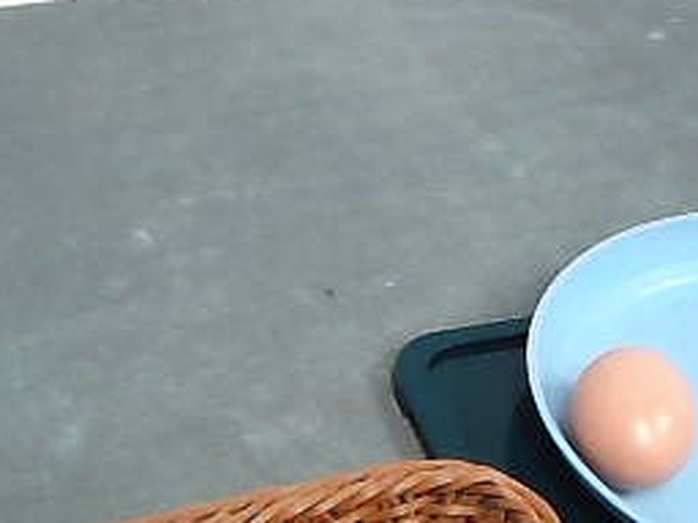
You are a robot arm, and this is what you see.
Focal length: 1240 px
To drag the egg @ (631,407) away from the centre of the photo, which way should it be pulled, right or left? -> right
If this photo were rotated 180 degrees, would the egg @ (631,407) end up right of centre? -> no
